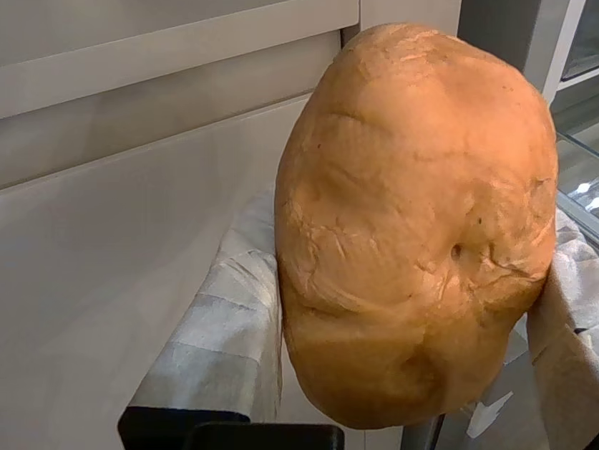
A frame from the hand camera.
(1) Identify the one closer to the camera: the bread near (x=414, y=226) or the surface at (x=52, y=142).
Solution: the bread near (x=414, y=226)
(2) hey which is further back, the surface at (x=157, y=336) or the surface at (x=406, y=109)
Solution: the surface at (x=157, y=336)
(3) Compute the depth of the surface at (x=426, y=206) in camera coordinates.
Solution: 0.100 metres
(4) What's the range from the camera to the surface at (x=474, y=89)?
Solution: 0.102 metres
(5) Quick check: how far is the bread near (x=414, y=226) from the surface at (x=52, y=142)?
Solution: 0.181 metres
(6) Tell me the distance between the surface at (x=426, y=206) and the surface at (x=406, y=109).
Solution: 0.021 metres
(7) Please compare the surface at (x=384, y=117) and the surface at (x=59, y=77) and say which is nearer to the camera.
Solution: the surface at (x=384, y=117)
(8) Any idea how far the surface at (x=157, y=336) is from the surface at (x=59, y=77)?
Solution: 0.162 metres
